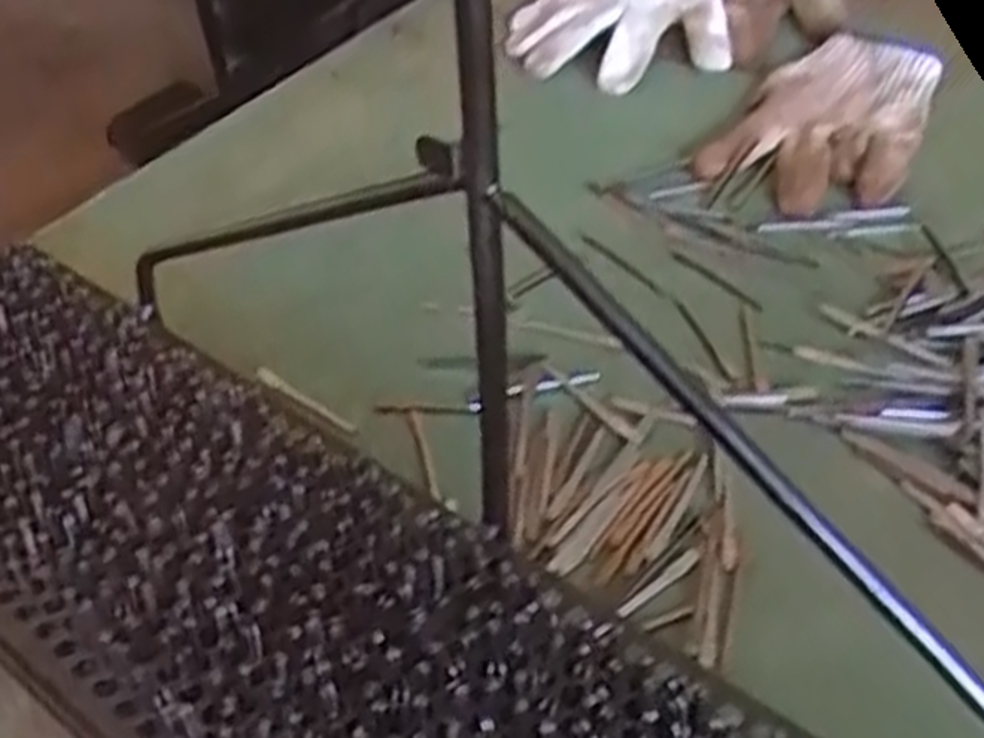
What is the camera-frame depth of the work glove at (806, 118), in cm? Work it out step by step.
Opposite edges: (696, 151), (917, 151)
Actual size parallel to the image plane ≈ 13.7 cm
Size in pixels = 917 - 696 = 221 px
Focal length ≈ 1170 px
Distance from the camera = focal length · actual size / size in pixels = 1170 · 13.7 / 221 = 72.5 cm
